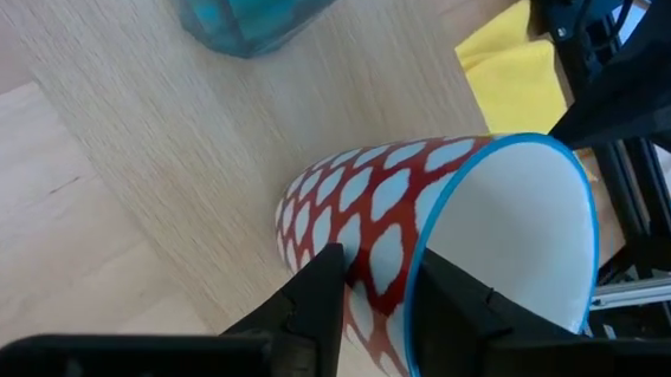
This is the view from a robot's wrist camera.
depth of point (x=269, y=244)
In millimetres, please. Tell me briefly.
It's 201mm away.
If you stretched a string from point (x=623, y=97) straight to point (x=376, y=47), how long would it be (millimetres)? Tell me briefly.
Just about 120mm.
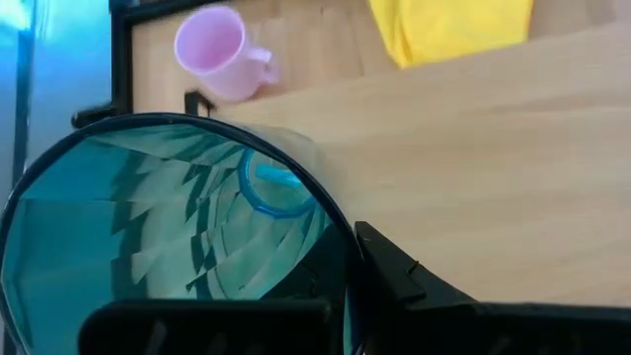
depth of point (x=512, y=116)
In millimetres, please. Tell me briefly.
It's 241mm away.
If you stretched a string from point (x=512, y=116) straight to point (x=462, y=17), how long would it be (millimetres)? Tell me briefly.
Just about 195mm.
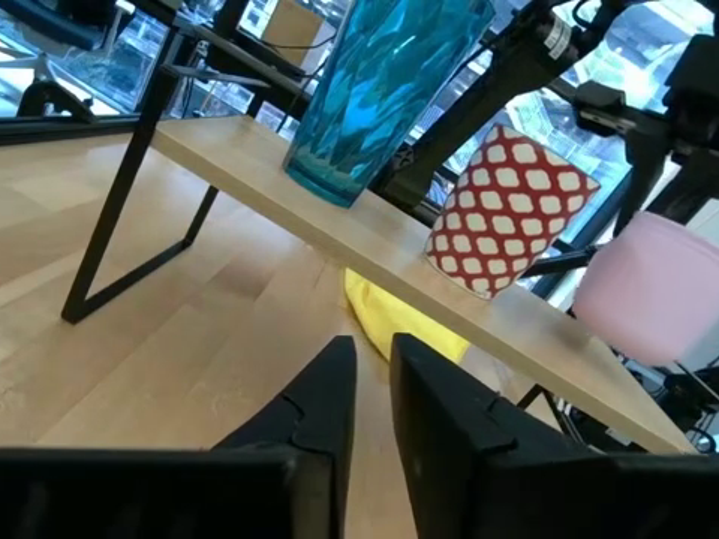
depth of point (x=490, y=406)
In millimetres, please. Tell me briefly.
It's 71mm away.
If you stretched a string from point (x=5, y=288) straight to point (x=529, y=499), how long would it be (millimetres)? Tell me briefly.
Just about 365mm.
